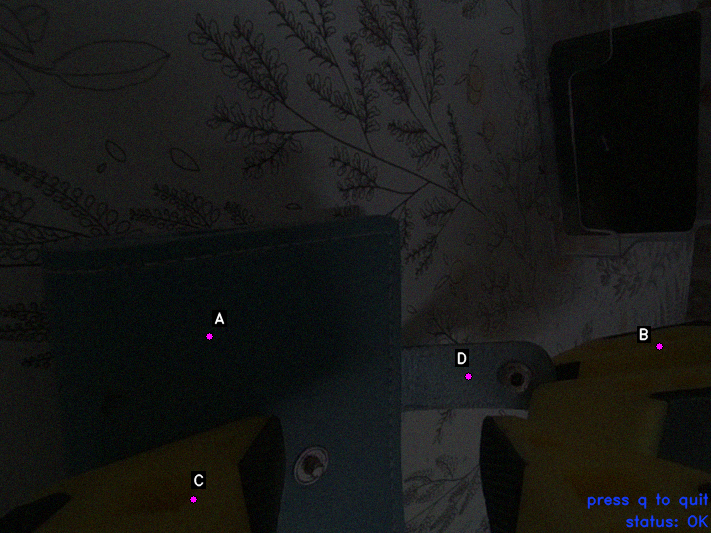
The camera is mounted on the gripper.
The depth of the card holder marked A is 9 centimetres.
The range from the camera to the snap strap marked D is 15 centimetres.
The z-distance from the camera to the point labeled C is 6 centimetres.
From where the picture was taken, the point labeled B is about 15 centimetres away.
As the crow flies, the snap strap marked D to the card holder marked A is 9 centimetres.
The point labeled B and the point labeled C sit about 15 centimetres from each other.
